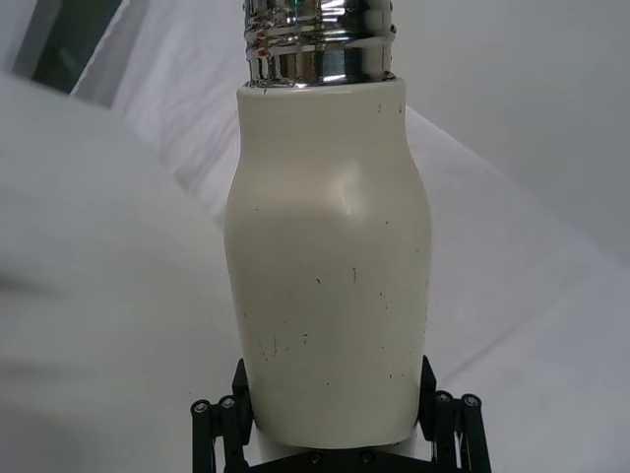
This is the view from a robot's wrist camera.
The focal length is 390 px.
The estimated depth of the thermos at (330, 285) from the camera is one hundred eleven millimetres.
The distance from the surface at (449, 199) to the thermos at (330, 285) is four hundred seventeen millimetres.
The surface at (152, 15) lies at a distance from the surface at (416, 404) of about nine hundred one millimetres.
The surface at (173, 388) lies at roughly three hundred fifteen millimetres from the camera.
The image puts the surface at (152, 15) at a depth of seven hundred seventy-eight millimetres.
The image puts the surface at (449, 199) at a depth of four hundred ninety millimetres.
The image puts the surface at (416, 404) at a depth of one hundred forty-eight millimetres.
